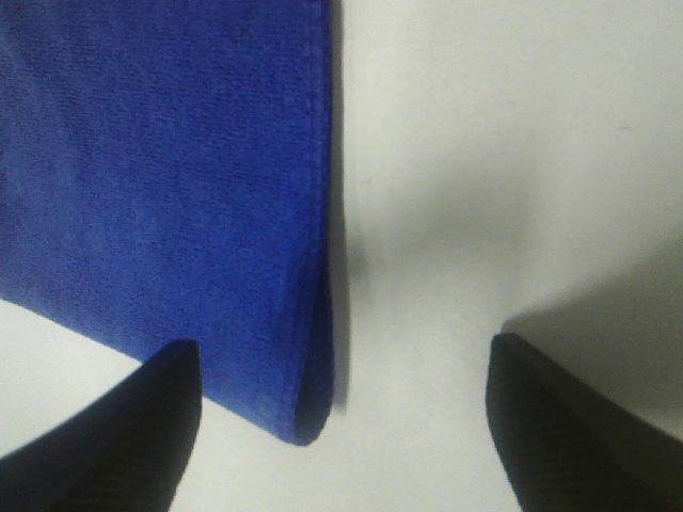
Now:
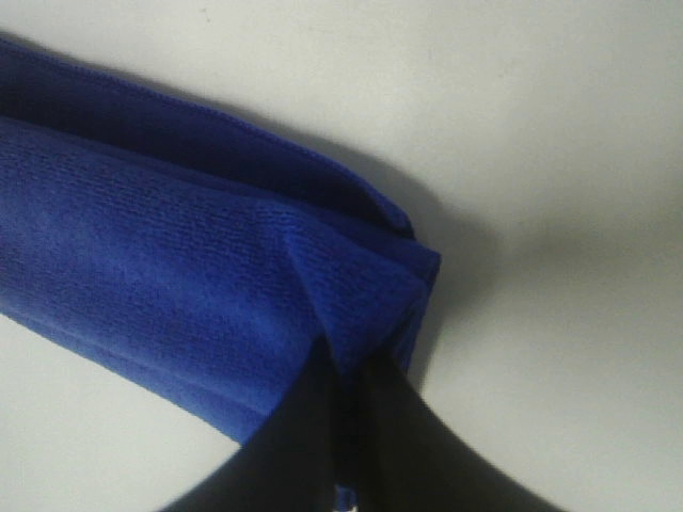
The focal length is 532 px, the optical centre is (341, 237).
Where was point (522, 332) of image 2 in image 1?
[379, 304]
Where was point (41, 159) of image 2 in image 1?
out of view
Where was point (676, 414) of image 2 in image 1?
hidden
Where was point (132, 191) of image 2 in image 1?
out of view
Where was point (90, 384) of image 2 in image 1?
[36, 356]
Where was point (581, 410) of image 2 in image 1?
[442, 386]
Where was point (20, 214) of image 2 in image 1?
out of view
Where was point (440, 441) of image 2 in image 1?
on the gripper
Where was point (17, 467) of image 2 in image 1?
out of view
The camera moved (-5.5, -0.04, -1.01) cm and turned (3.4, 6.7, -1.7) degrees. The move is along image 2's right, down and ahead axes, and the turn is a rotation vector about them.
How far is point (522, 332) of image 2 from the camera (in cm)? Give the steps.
In image 1: (379, 304)
Lens distortion: small
With the camera's turn undone = (379, 304) rotated by (-3.4, -6.7, 1.7) degrees = (314, 336)
Parallax in x = 314 − 522 = -208 px
Pixels from centre = 314 − 341 = -27 px
Depth = (focal length × move right − pixels from centre × move ahead) ÷ parallax = (532 × (-5.5) − (-27) × (-1.01)) ÷ (-208) = (-2926 − 27.27) ÷ (-208) = -2953.27 ÷ (-208) = 14.2 cm
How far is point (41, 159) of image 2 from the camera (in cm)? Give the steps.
In image 1: out of view, so can't triangulate
Depth ≈ 15.4 cm
